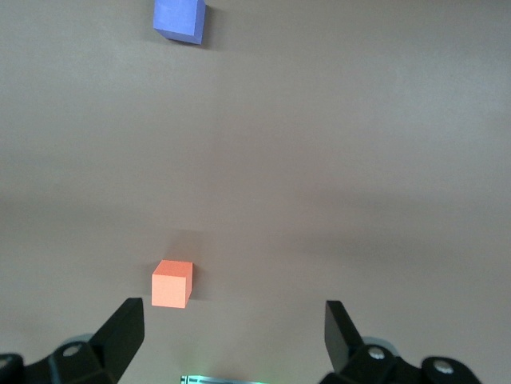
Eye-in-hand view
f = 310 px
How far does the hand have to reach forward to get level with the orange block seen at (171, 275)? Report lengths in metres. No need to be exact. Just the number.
0.37
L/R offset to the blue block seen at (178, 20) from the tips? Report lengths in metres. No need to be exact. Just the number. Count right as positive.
-0.10
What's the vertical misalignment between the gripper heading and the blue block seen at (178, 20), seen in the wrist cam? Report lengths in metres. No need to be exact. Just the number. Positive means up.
+0.27
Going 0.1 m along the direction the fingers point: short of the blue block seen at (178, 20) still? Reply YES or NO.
YES.
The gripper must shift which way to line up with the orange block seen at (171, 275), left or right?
left
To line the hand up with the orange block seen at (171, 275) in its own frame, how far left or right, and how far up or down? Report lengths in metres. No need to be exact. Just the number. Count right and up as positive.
(-0.14, -0.13)
